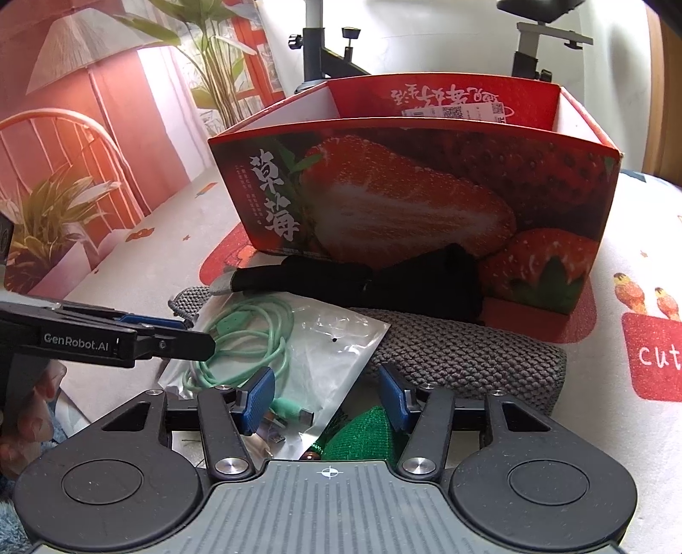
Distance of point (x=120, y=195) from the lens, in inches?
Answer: roughly 17.8 inches
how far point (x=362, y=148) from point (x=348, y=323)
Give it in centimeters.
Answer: roughly 10.9 centimeters
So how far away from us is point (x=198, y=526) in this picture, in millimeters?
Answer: roughly 40 millimeters
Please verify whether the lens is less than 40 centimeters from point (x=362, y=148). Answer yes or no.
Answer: yes
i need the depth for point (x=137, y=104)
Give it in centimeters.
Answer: roughly 42.0 centimeters
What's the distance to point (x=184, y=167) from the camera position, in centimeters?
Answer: roughly 56.0 centimeters
